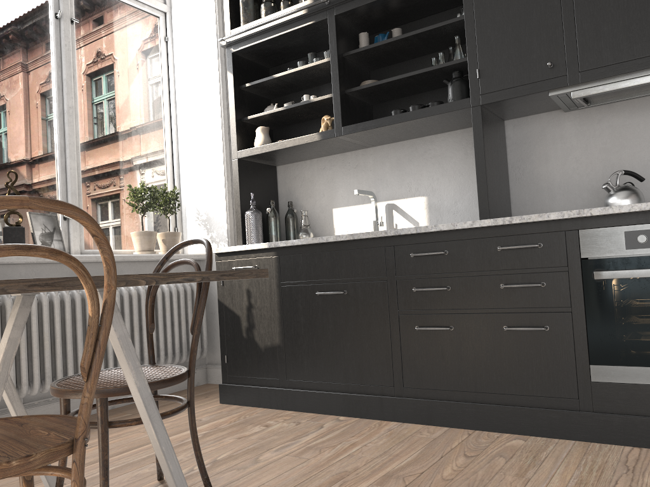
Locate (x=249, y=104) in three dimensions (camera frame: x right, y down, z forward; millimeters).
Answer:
(-509, -968, 3779)

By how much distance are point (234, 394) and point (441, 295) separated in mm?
1454

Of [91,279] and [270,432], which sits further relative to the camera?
[270,432]

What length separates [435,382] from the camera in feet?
8.77

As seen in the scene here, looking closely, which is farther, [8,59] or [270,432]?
[8,59]

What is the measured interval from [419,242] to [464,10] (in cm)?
119

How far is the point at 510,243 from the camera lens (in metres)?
2.48

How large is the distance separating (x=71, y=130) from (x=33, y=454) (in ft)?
9.85

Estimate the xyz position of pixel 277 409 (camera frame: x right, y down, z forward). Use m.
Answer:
(-0.27, 0.91, 3.18)

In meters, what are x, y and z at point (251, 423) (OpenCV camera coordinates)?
(-0.38, 0.91, 2.92)

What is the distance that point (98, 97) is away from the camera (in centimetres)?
385

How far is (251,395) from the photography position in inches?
129

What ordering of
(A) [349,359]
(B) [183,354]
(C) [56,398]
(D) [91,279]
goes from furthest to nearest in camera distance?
(B) [183,354], (C) [56,398], (A) [349,359], (D) [91,279]

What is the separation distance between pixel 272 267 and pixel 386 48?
140 centimetres

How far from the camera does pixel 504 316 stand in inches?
98.2

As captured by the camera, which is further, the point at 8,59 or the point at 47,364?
the point at 8,59

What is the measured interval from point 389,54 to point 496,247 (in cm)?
141

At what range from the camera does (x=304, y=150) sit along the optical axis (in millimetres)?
3525

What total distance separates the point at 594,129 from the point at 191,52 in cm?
291

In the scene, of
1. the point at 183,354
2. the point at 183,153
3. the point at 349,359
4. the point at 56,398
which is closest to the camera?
the point at 349,359

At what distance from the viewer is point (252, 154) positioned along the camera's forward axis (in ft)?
11.7

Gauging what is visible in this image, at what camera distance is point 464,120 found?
304cm

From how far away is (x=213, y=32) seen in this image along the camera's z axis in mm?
4143
